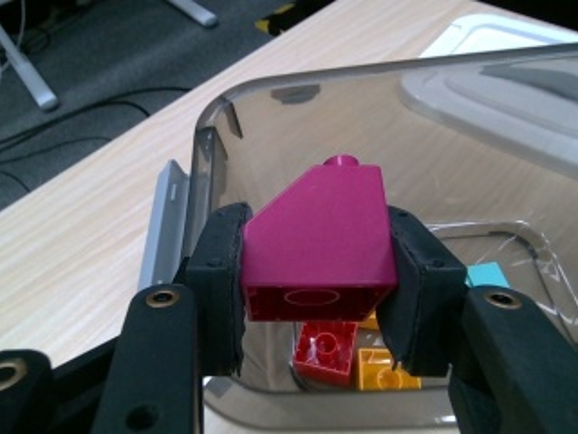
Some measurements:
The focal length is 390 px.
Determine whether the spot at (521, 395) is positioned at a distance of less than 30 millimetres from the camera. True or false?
False
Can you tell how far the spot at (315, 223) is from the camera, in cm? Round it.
About 10 centimetres.
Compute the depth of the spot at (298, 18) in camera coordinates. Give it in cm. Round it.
Close to 164 centimetres.
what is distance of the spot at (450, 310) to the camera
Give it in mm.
That's 74 millimetres.
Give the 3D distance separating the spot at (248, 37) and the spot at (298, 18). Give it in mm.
They're about 225 millimetres apart.
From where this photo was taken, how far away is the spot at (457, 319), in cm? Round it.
7 centimetres.
